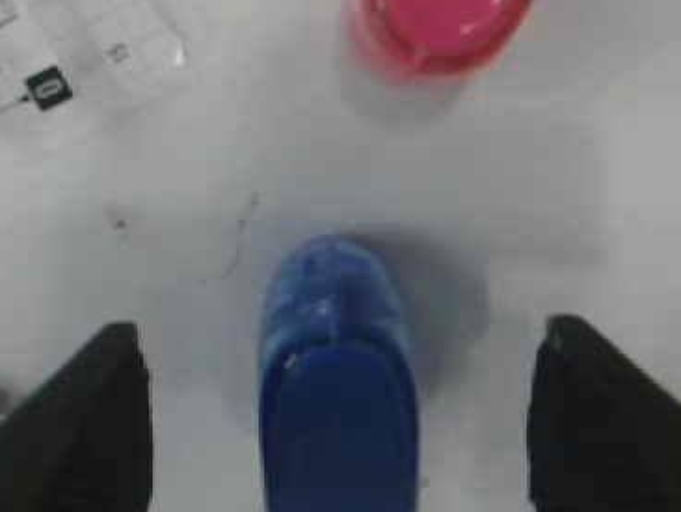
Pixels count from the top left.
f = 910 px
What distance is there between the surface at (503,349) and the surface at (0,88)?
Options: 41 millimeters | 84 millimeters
84 millimeters
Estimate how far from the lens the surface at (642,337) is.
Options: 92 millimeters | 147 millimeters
147 millimeters
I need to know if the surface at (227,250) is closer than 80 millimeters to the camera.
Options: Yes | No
No
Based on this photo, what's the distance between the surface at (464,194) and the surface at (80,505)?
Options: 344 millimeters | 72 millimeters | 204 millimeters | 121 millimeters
72 millimeters
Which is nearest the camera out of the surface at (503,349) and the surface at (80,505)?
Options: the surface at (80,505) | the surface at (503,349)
the surface at (80,505)
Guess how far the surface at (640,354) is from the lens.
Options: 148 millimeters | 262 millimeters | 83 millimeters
148 millimeters
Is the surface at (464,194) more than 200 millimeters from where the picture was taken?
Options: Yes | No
No
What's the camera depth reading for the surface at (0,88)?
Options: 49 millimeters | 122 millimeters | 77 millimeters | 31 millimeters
122 millimeters
